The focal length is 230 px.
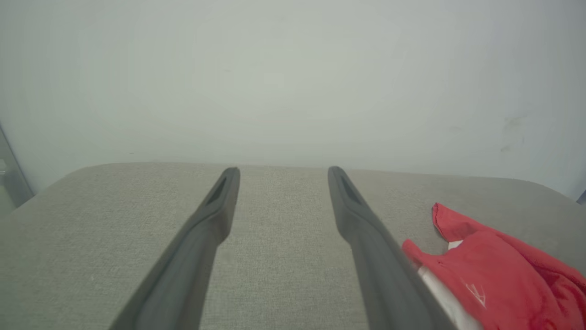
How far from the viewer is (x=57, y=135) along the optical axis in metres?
0.57

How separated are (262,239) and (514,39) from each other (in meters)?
0.79

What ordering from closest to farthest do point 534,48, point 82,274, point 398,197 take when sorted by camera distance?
point 82,274
point 398,197
point 534,48

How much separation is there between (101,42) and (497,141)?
3.595ft

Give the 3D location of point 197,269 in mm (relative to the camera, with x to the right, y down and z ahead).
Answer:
(-26, 31, 62)

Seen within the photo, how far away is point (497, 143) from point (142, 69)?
101.4cm

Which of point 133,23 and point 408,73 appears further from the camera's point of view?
point 408,73

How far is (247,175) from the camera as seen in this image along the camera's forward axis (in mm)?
424

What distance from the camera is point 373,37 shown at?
0.52m

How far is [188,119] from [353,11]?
0.47m

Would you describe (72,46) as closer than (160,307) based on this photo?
No

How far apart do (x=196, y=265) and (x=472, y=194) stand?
529 mm

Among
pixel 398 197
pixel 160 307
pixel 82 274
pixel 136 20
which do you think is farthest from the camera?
pixel 136 20

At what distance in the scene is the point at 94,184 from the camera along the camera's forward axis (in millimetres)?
367

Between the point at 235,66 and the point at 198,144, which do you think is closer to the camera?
the point at 235,66

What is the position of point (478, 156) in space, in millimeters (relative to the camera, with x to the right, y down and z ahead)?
(592, -4, 686)

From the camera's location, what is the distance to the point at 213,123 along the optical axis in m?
0.58

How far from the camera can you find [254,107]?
0.57m

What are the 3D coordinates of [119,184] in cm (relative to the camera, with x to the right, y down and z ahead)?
(-28.8, 4.3, 37.1)

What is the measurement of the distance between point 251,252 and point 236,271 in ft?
0.09

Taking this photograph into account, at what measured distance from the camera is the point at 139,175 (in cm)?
40.1

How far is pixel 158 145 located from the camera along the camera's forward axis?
1.962 ft

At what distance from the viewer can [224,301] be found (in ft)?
0.69
